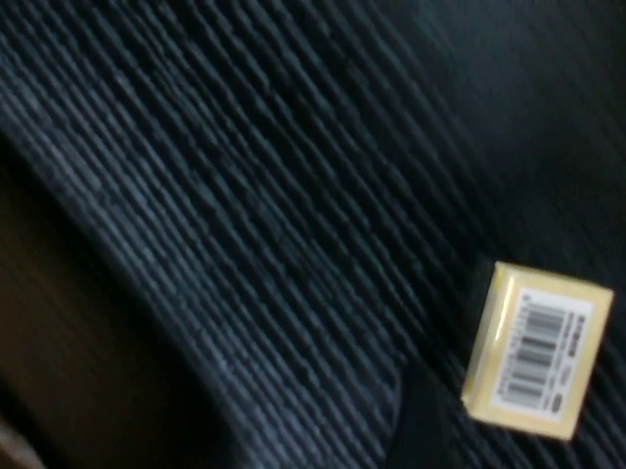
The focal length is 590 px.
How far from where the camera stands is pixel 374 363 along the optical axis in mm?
137

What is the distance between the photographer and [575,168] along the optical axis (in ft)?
0.42

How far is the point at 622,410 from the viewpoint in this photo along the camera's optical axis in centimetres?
13.7

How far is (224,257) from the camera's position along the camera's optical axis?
0.14 metres

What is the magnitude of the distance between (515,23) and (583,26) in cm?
1.4

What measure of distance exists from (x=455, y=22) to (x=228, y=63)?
4.9 centimetres

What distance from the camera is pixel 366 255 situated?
13.4 centimetres

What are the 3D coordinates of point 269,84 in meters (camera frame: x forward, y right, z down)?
(0.129, -0.008, -0.034)

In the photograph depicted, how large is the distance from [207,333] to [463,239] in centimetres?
6.2

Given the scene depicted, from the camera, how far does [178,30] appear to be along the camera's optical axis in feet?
0.42

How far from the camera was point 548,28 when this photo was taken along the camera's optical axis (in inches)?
4.94

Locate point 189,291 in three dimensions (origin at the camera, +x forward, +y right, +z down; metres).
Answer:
(0.136, -0.027, 0.012)

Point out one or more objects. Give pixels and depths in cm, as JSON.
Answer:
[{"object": "eraser", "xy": [538, 350], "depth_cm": 12.9}]

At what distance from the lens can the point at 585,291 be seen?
4.99 inches

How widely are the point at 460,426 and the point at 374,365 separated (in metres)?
0.03
